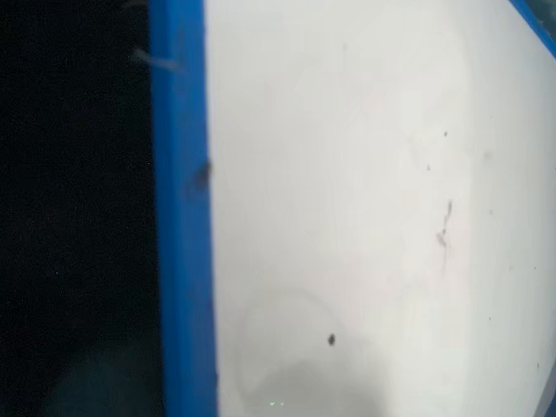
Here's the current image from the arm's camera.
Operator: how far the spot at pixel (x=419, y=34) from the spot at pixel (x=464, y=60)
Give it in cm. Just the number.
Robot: 3.1
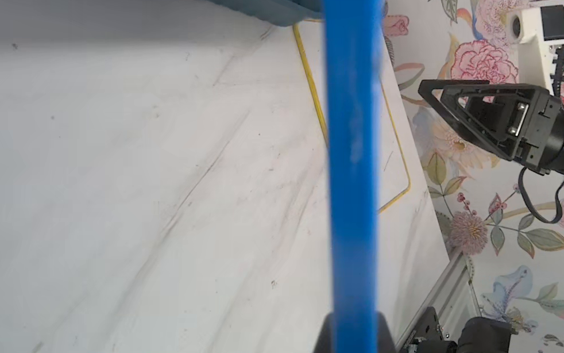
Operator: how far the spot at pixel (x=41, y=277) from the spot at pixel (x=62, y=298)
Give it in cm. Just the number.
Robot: 1.9
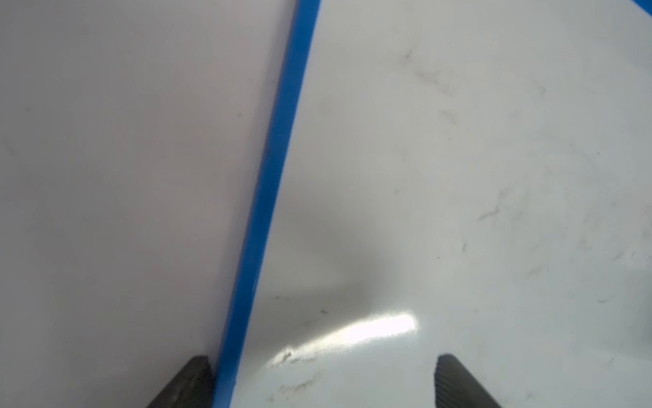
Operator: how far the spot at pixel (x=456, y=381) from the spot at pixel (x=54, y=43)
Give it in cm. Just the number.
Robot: 12.0
